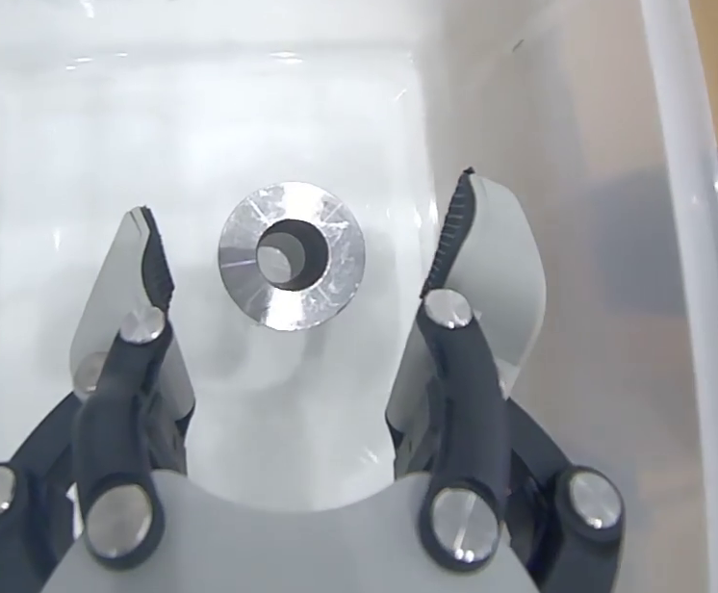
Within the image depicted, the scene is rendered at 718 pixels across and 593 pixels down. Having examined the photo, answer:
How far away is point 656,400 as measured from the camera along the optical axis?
10.1 cm

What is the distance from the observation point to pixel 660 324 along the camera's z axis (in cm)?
9.7

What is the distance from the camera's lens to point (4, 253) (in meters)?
0.146

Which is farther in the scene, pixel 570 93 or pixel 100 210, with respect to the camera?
pixel 100 210

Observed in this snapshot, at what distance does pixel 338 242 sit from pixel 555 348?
6.4 cm

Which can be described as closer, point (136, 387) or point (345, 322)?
point (136, 387)

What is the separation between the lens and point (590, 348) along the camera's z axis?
11.8cm

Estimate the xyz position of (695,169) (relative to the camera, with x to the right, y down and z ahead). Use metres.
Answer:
(0.064, -0.024, 0.088)

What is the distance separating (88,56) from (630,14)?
0.168m

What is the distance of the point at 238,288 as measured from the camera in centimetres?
11.2

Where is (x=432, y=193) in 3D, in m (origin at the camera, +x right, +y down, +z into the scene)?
(0.027, -0.039, 0.176)

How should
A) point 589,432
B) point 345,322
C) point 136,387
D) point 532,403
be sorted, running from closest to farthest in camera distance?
point 136,387, point 589,432, point 532,403, point 345,322

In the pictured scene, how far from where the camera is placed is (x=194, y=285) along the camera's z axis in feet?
0.529

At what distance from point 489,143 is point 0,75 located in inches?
6.80

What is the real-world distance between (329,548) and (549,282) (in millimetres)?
92

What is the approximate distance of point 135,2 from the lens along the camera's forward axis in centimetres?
12.2

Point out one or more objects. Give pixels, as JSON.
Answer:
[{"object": "silver metal ring", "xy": [292, 269]}, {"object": "clear plastic bin", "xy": [660, 34]}]

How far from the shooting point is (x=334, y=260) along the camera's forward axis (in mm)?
117
